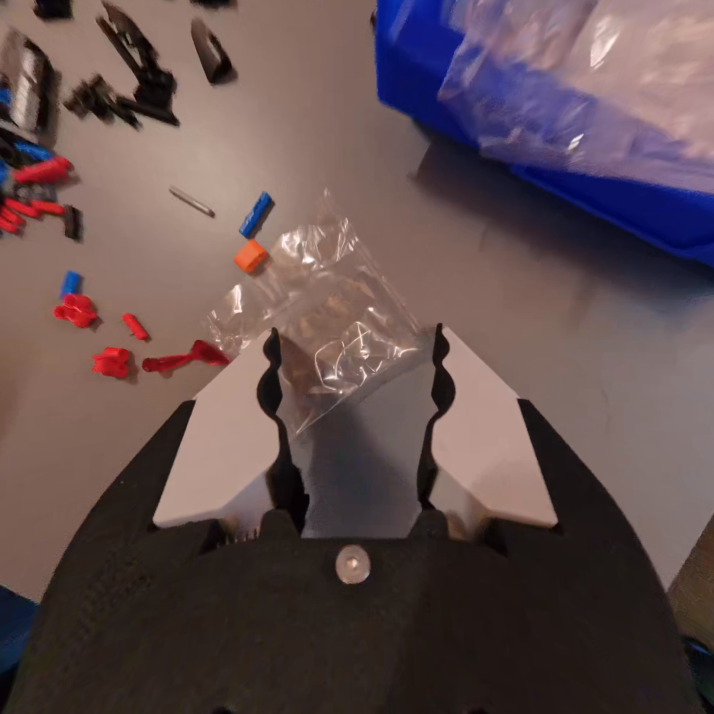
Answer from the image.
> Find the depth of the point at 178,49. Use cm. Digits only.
15.3
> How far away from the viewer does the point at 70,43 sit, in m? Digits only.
0.155
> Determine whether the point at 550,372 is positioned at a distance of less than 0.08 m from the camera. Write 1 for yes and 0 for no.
0
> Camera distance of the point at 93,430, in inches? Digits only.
6.4
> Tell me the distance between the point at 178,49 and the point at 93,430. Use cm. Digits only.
20.4
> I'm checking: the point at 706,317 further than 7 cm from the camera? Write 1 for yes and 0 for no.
1
